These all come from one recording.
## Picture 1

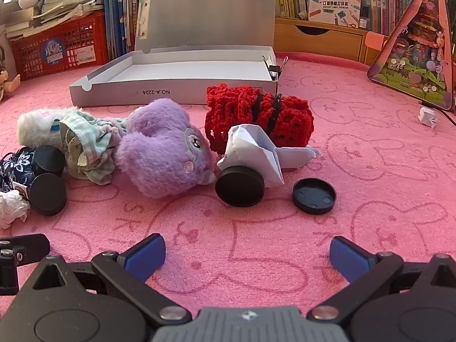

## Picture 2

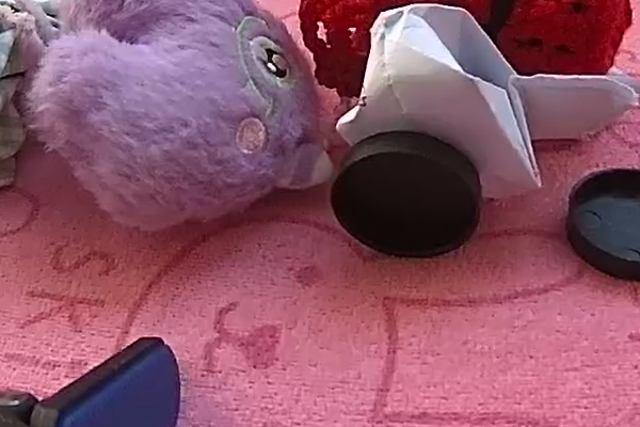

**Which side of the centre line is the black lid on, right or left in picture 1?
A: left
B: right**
B: right

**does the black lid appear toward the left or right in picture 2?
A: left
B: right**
B: right

